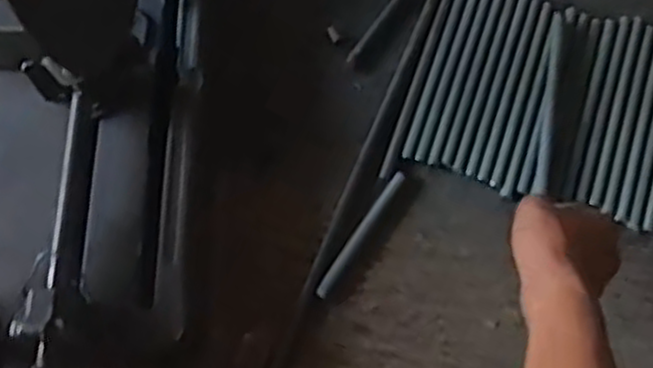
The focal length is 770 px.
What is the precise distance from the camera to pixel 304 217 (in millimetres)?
700

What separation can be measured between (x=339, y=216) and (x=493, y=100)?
0.185 meters

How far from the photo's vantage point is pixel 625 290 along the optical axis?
674 millimetres

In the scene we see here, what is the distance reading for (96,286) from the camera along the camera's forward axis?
61.2cm

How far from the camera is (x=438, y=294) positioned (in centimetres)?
67.5

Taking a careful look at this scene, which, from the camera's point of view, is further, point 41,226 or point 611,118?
point 611,118

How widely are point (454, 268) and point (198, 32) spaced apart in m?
0.311

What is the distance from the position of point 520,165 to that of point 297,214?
0.678 ft

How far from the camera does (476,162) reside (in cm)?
71.1

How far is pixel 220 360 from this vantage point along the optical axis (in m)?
0.653

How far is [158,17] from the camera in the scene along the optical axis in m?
0.700

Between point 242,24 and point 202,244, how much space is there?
21.6cm

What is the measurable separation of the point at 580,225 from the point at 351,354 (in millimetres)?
218

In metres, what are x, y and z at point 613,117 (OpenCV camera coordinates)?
(0.264, -0.061, 0.720)

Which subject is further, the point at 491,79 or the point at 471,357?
the point at 491,79

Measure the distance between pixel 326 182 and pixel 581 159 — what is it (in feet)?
0.759

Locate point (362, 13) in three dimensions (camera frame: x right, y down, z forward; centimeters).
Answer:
(3.6, -17.0, 77.2)

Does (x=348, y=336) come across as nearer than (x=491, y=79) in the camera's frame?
Yes

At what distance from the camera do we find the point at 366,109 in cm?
73.5

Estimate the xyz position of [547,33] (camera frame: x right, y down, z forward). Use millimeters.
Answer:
(214, -146, 756)

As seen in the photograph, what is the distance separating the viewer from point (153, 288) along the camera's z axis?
0.613 metres
